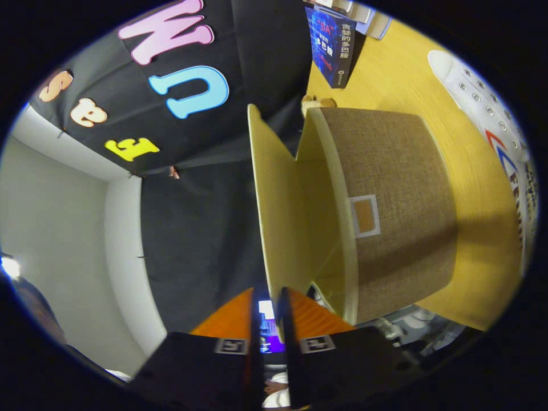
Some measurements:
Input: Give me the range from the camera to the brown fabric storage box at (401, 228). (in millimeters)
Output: The brown fabric storage box at (401, 228) lies at roughly 153 millimetres from the camera.
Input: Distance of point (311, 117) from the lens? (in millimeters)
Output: From where the picture was taken, point (311, 117) is about 180 millimetres away.
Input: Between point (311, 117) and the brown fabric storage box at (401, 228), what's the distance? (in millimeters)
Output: Point (311, 117) and the brown fabric storage box at (401, 228) are 162 millimetres apart.
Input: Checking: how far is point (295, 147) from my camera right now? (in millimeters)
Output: The z-distance from the camera to point (295, 147) is 1122 millimetres.
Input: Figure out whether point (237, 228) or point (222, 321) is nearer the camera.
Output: From the camera's viewpoint, the closer of point (222, 321) and point (237, 228) is point (222, 321).
